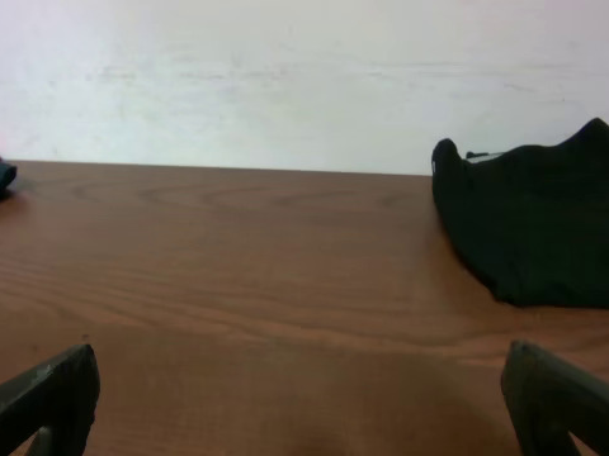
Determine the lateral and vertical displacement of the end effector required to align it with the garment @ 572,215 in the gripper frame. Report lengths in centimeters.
27.7 cm right / 9.1 cm down

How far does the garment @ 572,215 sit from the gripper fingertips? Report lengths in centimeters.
42.6 cm

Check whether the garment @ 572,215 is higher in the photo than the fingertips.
yes

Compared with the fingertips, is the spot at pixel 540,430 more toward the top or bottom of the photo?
bottom

